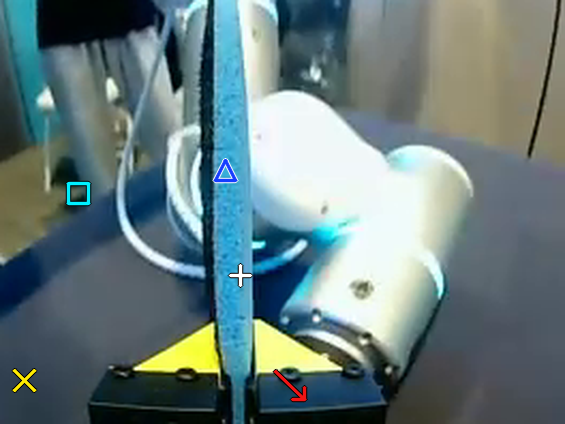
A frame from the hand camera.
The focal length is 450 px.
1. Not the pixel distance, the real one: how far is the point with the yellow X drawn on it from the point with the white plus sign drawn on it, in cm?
approximately 34.6 cm
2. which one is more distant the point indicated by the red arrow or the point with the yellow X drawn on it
the point with the yellow X drawn on it
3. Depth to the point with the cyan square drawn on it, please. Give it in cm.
approximately 191.8 cm
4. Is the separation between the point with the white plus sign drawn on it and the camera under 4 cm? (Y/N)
N
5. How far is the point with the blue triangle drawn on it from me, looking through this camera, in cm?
approximately 9.6 cm
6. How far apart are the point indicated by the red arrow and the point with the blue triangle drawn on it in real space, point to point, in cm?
approximately 5.0 cm
